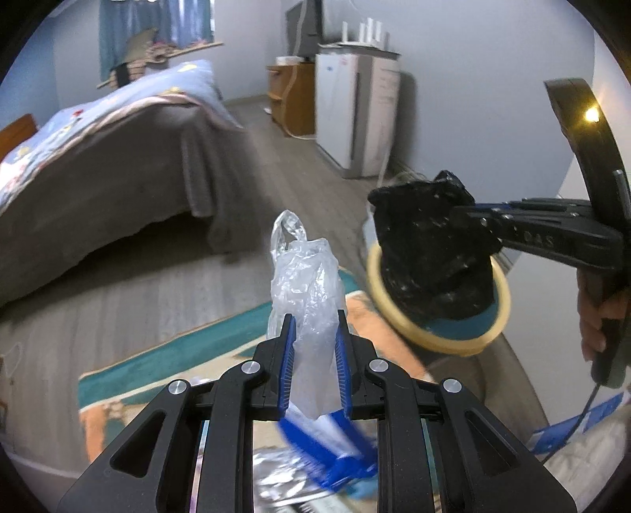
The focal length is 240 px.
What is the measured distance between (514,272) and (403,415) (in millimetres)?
615

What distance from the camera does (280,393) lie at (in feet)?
0.22

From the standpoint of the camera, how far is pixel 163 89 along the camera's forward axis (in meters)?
0.43

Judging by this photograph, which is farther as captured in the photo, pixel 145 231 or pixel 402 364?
pixel 145 231

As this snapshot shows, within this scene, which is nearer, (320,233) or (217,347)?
(217,347)

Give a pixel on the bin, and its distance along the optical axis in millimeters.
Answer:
(493, 327), 272 millimeters

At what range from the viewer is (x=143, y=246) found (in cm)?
73.0

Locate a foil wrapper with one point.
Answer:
(279, 473)

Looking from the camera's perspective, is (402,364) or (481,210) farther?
(402,364)

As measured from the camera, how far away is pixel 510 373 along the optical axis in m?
0.44

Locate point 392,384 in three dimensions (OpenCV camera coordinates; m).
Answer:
(0.024, 0.038, 0.066)

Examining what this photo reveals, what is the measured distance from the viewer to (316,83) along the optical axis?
0.94m

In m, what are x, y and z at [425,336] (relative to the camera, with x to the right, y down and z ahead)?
(0.135, 0.093, 0.268)

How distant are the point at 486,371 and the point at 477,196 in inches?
21.90

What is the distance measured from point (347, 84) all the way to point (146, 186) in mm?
764

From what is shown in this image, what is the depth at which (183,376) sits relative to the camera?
9.94 inches

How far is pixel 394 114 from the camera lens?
2.772 ft

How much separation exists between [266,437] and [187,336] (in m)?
0.17

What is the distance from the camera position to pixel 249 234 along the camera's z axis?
30.33 inches

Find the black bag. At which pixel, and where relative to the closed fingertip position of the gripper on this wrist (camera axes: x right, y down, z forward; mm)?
(429, 252), offset (100, -42, 68)

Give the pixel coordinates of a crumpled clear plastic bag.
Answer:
(306, 283)
